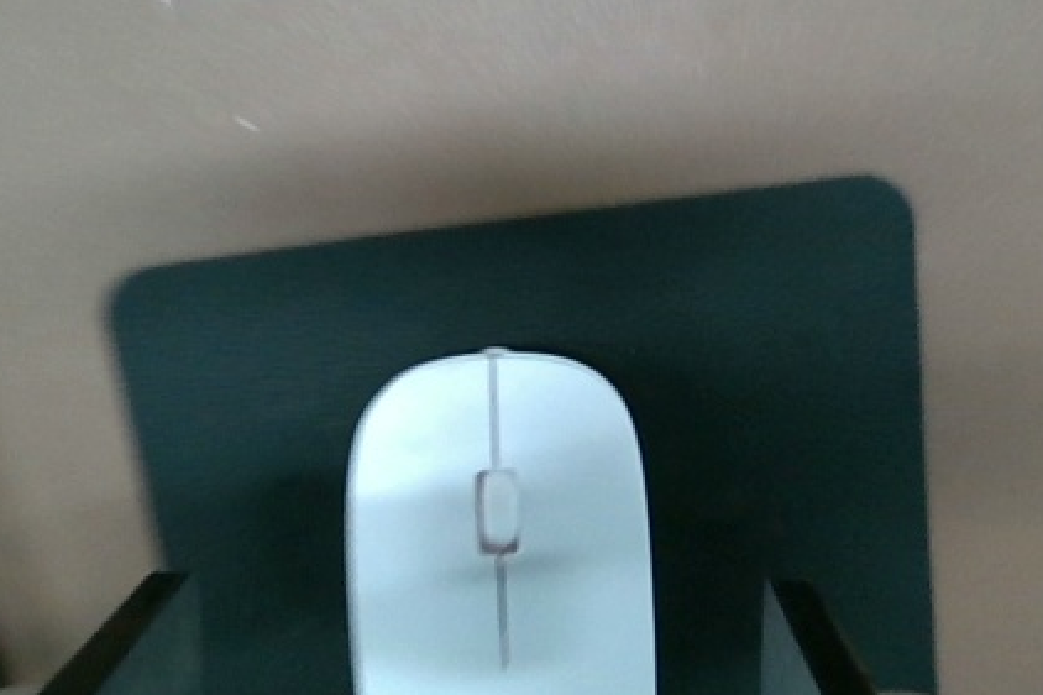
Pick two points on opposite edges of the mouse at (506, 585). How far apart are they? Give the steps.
True size ≈ 5.9 cm
Edge pixels: (346, 590), (650, 582)
Apparent size = √((650 - 346)² + (590 - 582)²) = 304 px
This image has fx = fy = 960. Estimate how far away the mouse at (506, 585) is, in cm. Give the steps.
Distance from the camera = focal length × true size / apparent size = 960 × 5.9 / 304 = 18.6 cm
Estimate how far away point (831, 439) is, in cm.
19.8
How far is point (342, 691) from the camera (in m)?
0.207
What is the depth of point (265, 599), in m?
0.202
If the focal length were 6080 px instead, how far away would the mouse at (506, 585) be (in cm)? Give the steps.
Distance from the camera = focal length × true size / apparent size = 6080 × 5.9 / 304 = 118.0 cm
